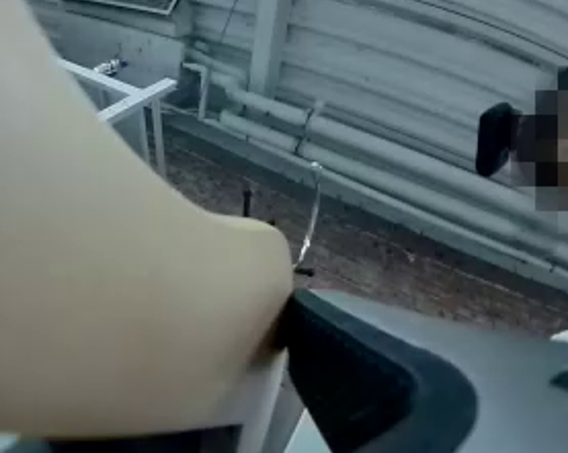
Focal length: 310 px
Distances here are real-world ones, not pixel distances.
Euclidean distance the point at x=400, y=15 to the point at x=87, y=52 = 7.2 ft.
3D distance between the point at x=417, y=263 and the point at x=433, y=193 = 1.2 ft.
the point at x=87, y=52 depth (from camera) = 5.9 ft.
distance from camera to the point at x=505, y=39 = 3.7 ft.
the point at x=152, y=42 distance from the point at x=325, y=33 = 3.5 ft.
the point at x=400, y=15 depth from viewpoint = 4.1 ft.
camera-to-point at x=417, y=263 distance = 5.1 ft.
